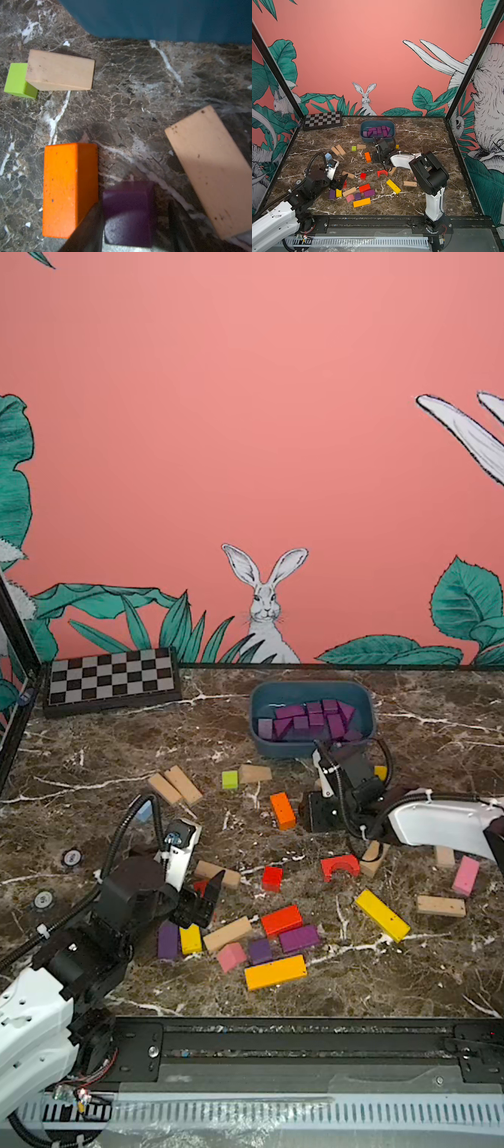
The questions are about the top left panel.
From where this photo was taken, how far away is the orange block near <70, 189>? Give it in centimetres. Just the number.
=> 9.8
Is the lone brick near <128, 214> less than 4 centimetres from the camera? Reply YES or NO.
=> NO
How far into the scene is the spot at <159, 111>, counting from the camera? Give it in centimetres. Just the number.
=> 11.5
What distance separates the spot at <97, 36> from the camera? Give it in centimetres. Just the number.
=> 13.5
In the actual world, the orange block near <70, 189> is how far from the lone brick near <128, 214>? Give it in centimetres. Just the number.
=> 4.3
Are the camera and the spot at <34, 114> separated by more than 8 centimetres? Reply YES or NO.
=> YES
